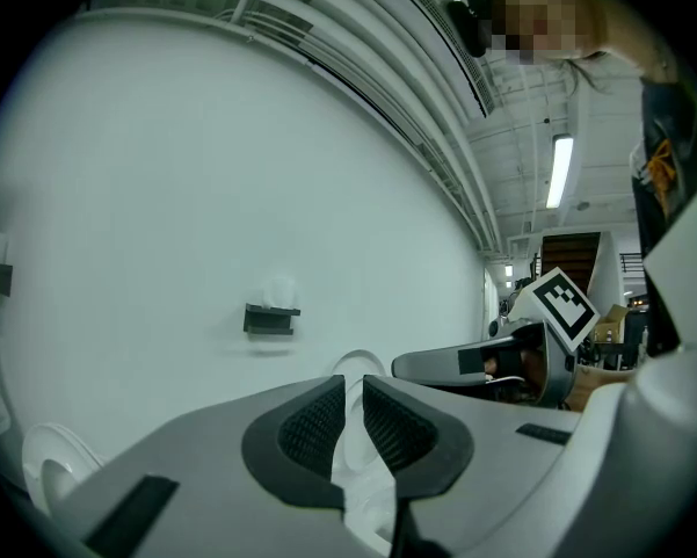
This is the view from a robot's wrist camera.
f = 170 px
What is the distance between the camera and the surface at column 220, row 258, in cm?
about 50.6cm
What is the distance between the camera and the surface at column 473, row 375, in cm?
about 9.8cm
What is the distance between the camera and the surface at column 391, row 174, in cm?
about 120.3cm
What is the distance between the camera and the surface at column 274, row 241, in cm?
about 63.1cm
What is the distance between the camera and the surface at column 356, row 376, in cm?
about 65.4cm
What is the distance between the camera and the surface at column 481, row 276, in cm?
about 352.5cm
